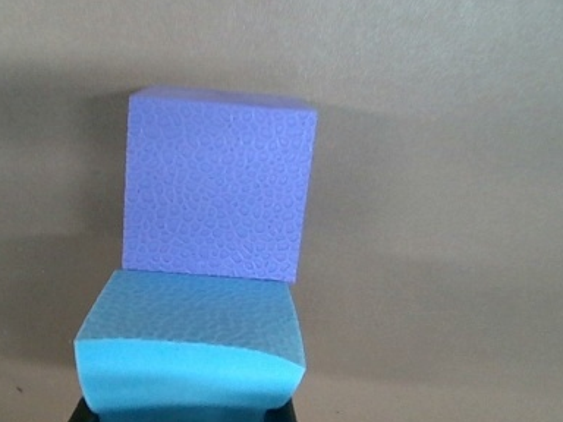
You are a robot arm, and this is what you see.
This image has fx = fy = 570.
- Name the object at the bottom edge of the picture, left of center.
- It is a light blue block with a textured face.
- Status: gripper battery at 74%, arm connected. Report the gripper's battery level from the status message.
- The gripper battery is at 74%.
- If you stretched a string from point (34, 260) straight to point (185, 251), how long would it be?
- 97 mm
- What is the direct line distance between point (396, 200) and the purple cube at pixel (220, 179)?
- 96 mm
- Say the depth of point (422, 367).
- 271 mm
- Pick the farther one: point (396, 200) or the purple cube at pixel (220, 179).
- point (396, 200)
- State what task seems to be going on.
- Stacking or placing blocks.
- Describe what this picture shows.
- A light blue block at the gripper is up against a textured purple-blue block on a plain grayish-brown surface.
